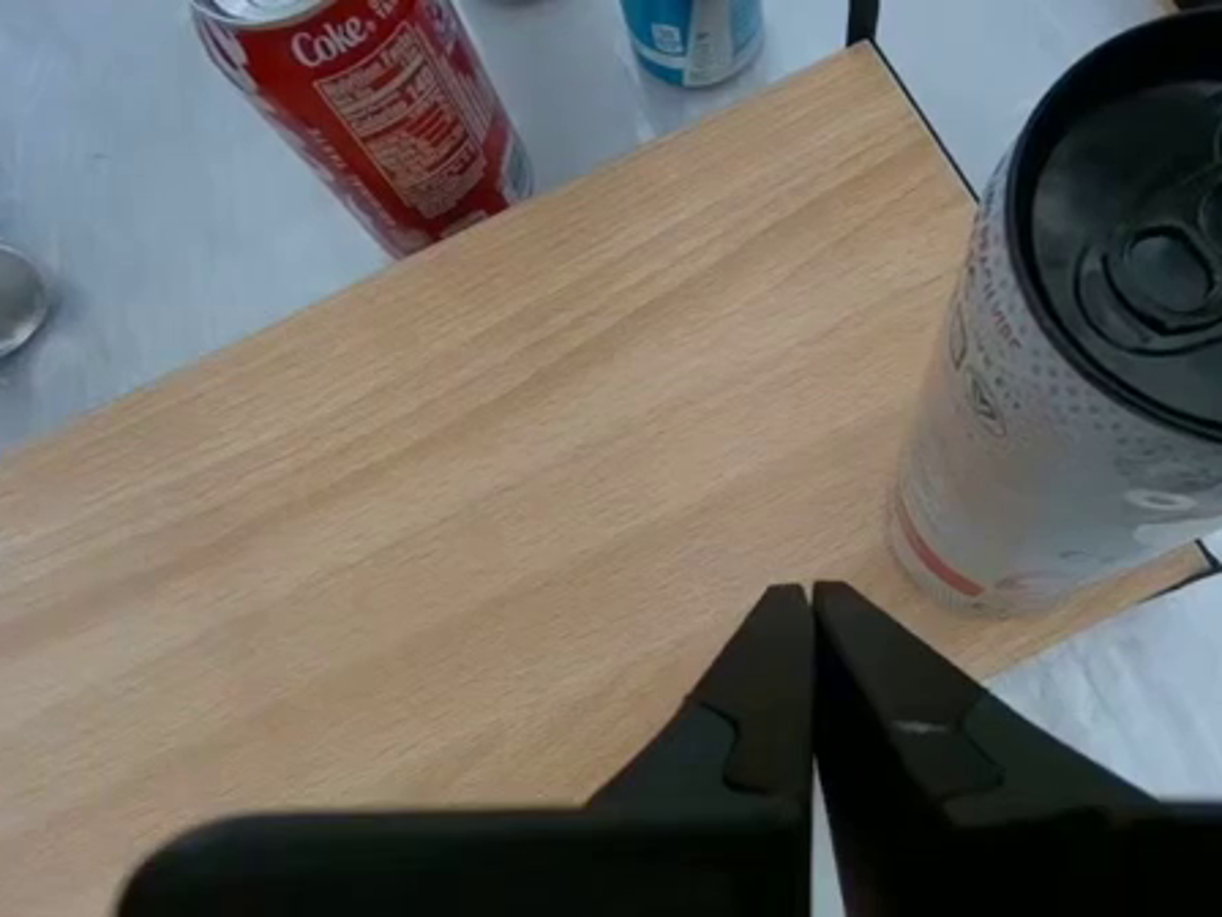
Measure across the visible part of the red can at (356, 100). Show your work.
True size ≈ 5.9 cm
Opposite edges: (284, 137), (469, 44)
Size in the image = √((469 - 284)² + (137 - 44)²) = 207 px
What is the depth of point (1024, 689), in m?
0.278
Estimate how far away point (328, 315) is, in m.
0.282
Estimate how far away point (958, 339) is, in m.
0.129
